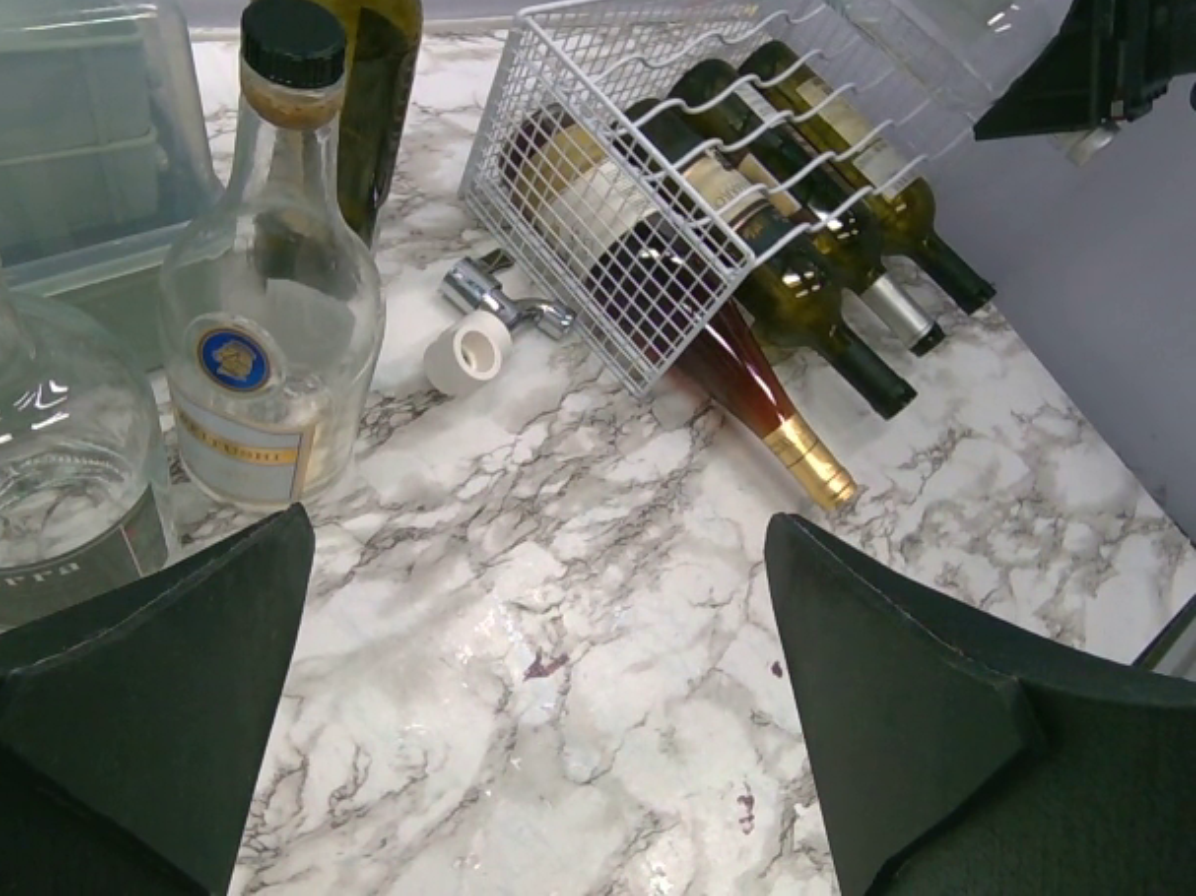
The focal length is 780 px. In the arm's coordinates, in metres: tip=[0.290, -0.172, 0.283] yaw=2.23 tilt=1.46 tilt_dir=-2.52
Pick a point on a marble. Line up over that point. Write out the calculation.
Marble: pixel (536, 704)
Spot straight below the gripper: (363, 767)
Gap right in the image ≈ 0.084 m
Gap up in the image ≈ 0.037 m
Image right, in the arm's axes = (cos(yaw), sin(yaw)) = (cos(2.23), sin(2.23)) = (-0.612, 0.790)
Image up, in the arm's axes = (-sin(yaw), cos(yaw)) = (-0.790, -0.612)
Move = gap right × image right + gap up × image up = 0.084 × (-0.612, 0.790) + 0.037 × (-0.790, -0.612) = (-0.081, 0.044) m
Goal = tip + move = (0.290, -0.172) + (-0.081, 0.044) = (0.209, -0.128) m
Length of the move = √((-0.081)² + 0.044²) = 0.092 m
Lined up to begin with (within 0.02 m)? 0.092 ≥ 0.02, so no
